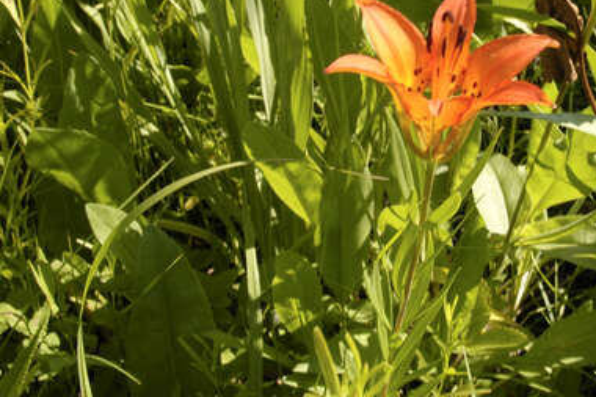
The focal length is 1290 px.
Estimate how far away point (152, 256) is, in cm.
58.5
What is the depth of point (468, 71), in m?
0.512
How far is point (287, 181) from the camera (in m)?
0.593
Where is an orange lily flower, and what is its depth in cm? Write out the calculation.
Location: (443, 71)
Edges: (337, 58), (548, 98)
Apparent size = √((548 - 337)² + (98 - 58)²) = 215 px
True size ≈ 8.4 cm
Distance = focal length · true size / apparent size = 1290 · 8.4 / 215 = 50.4 cm
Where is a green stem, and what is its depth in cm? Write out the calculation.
Location: (417, 242)
Edges: (399, 331), (433, 160)
Apparent size = √((433 - 399)² + (331 - 160)²) = 174 px
True size ≈ 6.8 cm
Distance = focal length · true size / apparent size = 1290 · 6.8 / 174 = 50.4 cm
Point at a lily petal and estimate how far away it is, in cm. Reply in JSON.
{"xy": [450, 40], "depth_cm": 51.6}
